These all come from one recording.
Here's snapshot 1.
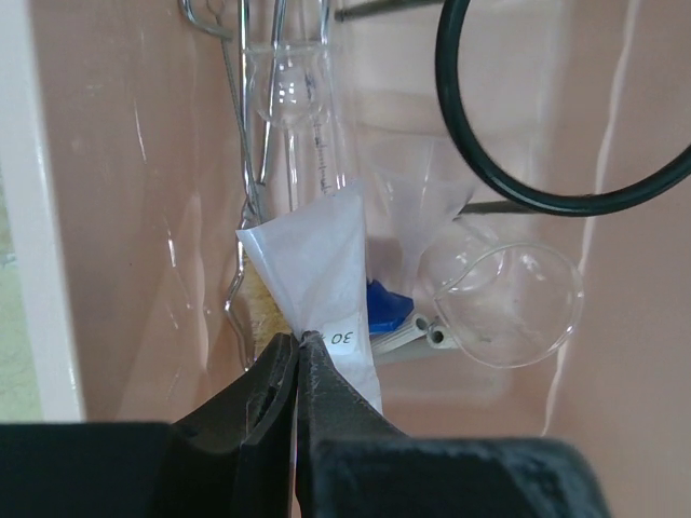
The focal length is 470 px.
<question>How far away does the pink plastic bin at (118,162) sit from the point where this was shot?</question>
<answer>0.128 m</answer>
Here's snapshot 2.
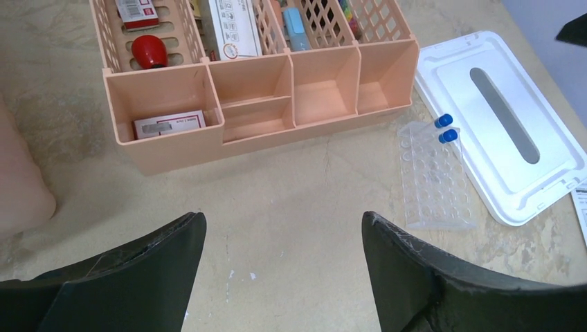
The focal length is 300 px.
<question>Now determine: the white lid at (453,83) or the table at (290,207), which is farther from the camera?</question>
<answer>the white lid</answer>
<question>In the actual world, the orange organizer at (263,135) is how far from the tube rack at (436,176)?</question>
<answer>0.247 m</answer>
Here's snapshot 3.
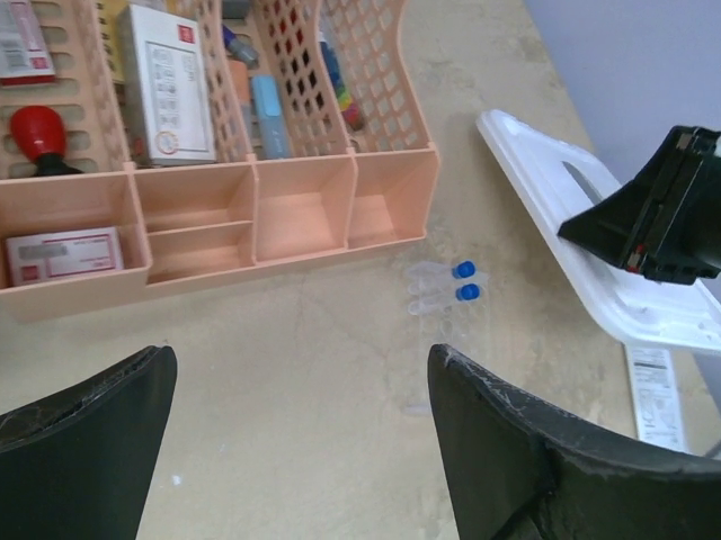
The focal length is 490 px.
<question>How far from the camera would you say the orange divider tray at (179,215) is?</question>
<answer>0.368 m</answer>
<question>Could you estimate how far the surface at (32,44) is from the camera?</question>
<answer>0.344 m</answer>
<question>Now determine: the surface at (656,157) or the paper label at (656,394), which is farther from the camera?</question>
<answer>the paper label at (656,394)</answer>
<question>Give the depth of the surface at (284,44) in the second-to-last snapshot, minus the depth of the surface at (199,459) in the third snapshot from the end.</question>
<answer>0.252 m</answer>
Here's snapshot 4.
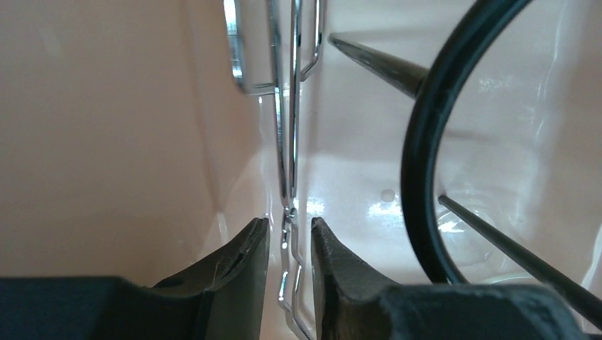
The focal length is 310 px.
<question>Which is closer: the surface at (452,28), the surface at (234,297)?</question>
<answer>the surface at (234,297)</answer>
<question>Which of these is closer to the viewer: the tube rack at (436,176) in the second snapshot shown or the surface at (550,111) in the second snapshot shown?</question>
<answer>the tube rack at (436,176) in the second snapshot shown</answer>
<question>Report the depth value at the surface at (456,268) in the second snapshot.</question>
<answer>0.079 m</answer>
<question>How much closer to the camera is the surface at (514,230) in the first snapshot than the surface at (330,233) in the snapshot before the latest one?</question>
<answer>0.156 m</answer>
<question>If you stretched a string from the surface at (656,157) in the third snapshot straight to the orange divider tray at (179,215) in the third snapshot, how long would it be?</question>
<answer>0.341 m</answer>
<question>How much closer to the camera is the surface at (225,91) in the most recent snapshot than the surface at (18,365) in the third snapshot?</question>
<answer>0.129 m</answer>
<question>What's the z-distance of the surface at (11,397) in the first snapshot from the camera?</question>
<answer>0.269 m</answer>
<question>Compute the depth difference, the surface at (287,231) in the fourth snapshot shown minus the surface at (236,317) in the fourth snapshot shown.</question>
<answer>0.128 m</answer>
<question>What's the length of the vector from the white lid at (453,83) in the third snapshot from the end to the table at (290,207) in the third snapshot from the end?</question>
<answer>0.317 m</answer>
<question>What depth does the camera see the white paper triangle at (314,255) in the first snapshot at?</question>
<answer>0.151 m</answer>
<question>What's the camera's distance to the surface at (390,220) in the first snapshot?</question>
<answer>0.248 m</answer>
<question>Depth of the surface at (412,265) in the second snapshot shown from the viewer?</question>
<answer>0.085 m</answer>
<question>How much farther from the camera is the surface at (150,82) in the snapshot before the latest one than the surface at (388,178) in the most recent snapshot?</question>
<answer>0.155 m</answer>
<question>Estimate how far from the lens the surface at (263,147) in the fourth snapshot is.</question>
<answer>0.184 m</answer>
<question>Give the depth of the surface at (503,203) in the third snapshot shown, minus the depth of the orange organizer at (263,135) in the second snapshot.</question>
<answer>0.250 m</answer>
